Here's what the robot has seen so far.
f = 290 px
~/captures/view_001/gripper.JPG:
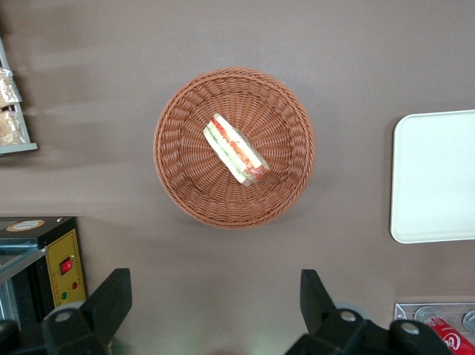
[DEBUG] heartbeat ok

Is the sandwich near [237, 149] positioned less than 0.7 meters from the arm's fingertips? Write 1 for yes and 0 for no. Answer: 1
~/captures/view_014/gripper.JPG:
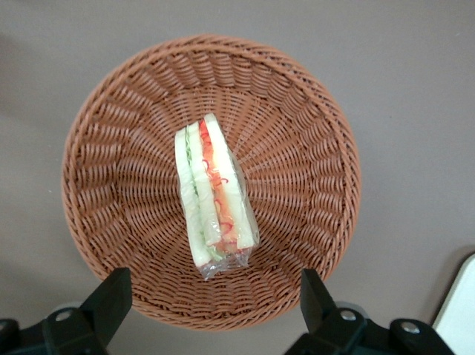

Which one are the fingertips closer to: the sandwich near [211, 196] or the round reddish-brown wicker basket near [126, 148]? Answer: closer: the sandwich
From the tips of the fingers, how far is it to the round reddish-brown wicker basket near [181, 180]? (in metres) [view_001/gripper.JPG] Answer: Roughly 0.419 meters.
